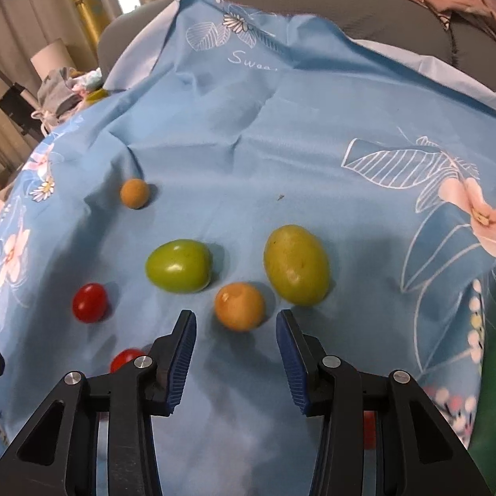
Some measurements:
Input: If the red tomato seen at (90, 298) stays put and the green fruit seen at (295, 257) is nudged sideways toward it, is the green fruit seen at (295, 257) nudged right or left?
Output: left
Input: Which way would a fan aimed from the green fruit seen at (295, 257) at the red tomato seen at (90, 298) push the air, right or left as seen by the camera?
Output: left
